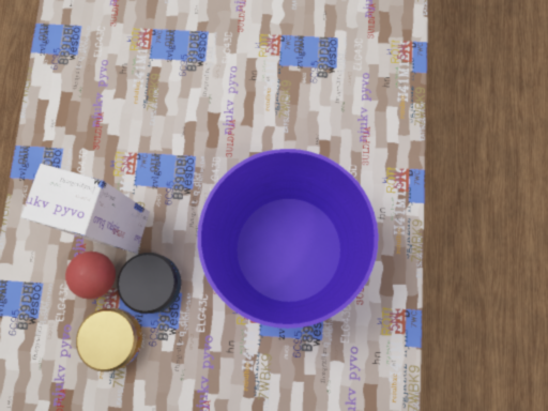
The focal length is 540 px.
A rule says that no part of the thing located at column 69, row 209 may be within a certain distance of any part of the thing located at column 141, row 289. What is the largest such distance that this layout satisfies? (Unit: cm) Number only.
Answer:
0.9
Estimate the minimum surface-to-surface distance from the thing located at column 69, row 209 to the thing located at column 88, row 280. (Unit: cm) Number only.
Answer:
1.3
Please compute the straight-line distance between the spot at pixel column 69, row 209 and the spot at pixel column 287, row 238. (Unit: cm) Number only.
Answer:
31.1
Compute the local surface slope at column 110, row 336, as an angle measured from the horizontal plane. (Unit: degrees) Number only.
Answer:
0
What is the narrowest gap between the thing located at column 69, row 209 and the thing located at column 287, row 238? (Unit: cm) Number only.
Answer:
10.8
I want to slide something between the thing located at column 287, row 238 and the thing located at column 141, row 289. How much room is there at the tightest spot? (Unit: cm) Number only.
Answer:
7.1
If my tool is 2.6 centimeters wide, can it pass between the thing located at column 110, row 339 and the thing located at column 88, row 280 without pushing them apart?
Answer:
nope
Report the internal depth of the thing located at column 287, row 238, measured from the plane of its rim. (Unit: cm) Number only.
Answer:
15.0
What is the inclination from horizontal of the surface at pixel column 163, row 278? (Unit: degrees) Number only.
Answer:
0
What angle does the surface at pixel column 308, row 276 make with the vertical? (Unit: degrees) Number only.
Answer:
90
